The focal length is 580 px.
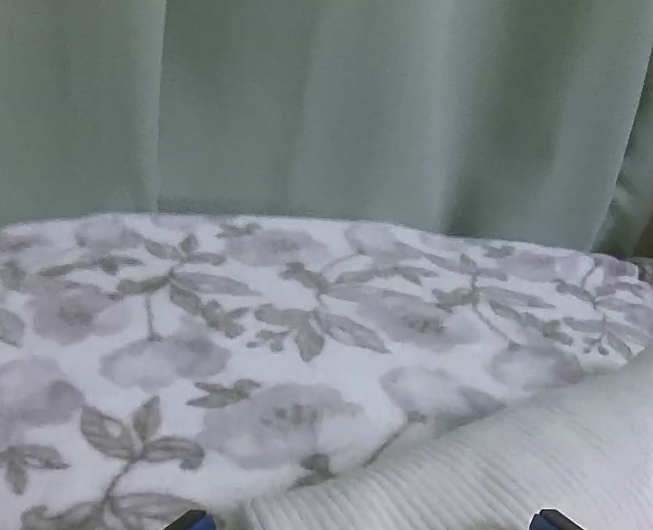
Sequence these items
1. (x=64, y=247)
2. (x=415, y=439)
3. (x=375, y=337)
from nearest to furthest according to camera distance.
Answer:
(x=415, y=439)
(x=375, y=337)
(x=64, y=247)

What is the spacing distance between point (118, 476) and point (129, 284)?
17.4 cm

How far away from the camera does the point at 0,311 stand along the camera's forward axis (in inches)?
12.58

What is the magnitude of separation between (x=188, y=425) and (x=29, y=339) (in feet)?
0.393

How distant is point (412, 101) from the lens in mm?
461

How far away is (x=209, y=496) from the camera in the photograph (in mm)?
210

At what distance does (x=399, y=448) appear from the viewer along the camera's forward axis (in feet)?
0.818

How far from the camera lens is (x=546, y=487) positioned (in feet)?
0.554

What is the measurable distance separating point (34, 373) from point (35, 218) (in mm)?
244

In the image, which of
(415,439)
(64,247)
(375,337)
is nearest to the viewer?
(415,439)

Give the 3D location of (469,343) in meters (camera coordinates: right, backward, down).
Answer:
(0.086, -0.341, 0.046)

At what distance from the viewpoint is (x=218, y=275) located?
0.387m

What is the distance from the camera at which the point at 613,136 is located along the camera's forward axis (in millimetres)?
463

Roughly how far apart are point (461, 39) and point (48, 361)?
0.384m

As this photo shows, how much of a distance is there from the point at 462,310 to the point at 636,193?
25.4cm

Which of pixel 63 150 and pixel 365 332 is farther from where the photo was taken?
pixel 63 150

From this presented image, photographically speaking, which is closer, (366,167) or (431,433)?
(431,433)

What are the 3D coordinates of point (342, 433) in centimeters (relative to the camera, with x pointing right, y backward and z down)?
(0.7, -25.4, 7.5)

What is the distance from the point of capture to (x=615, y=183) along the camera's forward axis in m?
0.487

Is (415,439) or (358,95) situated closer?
(415,439)

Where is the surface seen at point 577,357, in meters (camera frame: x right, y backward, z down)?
(0.158, -0.342, 0.055)

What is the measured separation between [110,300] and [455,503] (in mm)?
254

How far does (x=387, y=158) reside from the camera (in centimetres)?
48.1
